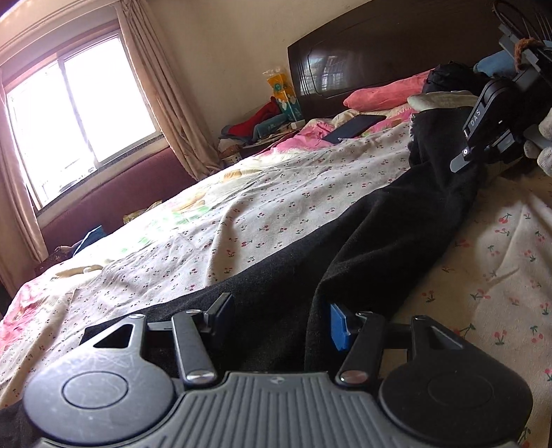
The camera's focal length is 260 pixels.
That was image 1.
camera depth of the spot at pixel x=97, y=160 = 185.9 cm
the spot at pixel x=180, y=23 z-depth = 180.5 cm
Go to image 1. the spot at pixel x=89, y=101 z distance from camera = 173.0 cm
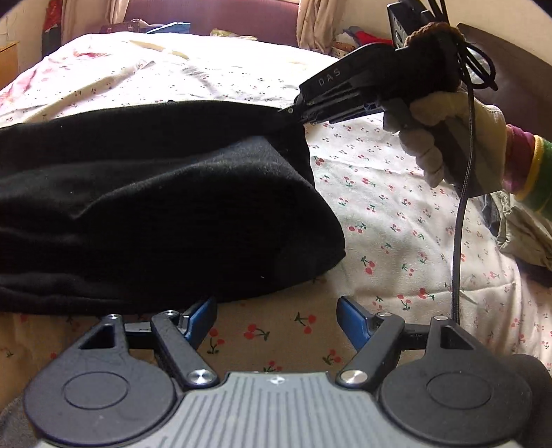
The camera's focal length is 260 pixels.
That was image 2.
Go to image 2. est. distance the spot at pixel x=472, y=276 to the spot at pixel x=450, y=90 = 20.2 cm
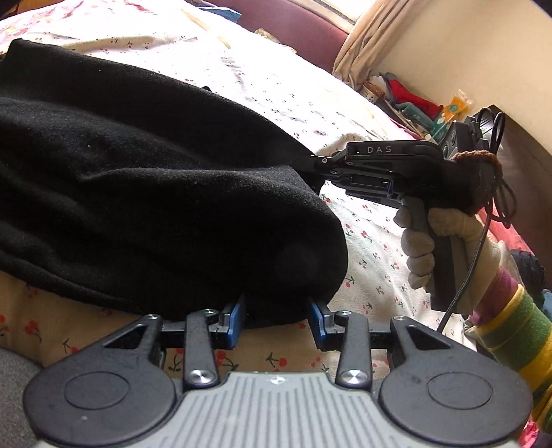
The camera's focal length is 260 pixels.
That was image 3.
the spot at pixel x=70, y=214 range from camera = 10.7 cm
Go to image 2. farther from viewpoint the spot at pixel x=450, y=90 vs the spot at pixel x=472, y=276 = The spot at pixel x=472, y=276
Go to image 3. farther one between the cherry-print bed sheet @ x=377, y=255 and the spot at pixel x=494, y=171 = The cherry-print bed sheet @ x=377, y=255
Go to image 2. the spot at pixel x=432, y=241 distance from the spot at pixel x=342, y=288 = 14.6 cm
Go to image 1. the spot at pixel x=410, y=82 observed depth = 58.6 cm
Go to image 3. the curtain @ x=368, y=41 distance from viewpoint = 158.6 cm
